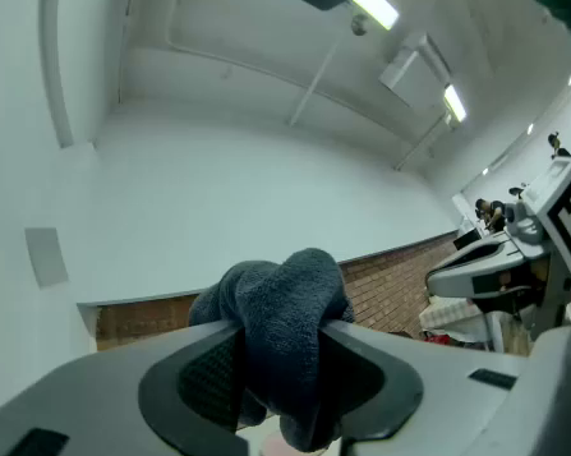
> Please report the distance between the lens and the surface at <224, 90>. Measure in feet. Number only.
4.9
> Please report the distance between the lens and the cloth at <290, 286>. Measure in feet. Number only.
0.3
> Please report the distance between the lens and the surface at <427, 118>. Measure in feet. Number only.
7.9
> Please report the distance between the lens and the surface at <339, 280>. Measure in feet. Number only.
0.3
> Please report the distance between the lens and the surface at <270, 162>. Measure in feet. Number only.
4.8
